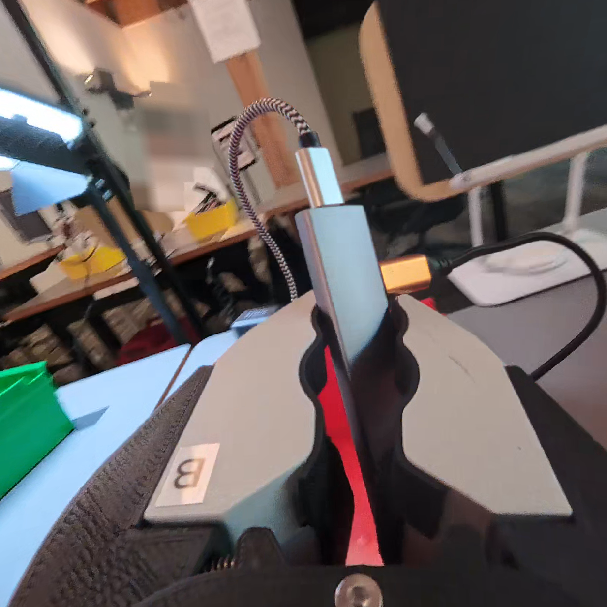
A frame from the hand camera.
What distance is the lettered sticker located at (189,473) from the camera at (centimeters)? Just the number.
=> 7.1
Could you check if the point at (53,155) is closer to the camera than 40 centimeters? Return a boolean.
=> False
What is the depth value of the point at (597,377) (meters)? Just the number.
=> 0.318
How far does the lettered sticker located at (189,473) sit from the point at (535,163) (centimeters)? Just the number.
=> 53.2
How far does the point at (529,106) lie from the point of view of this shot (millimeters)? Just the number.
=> 452
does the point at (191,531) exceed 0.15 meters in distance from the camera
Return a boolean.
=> False
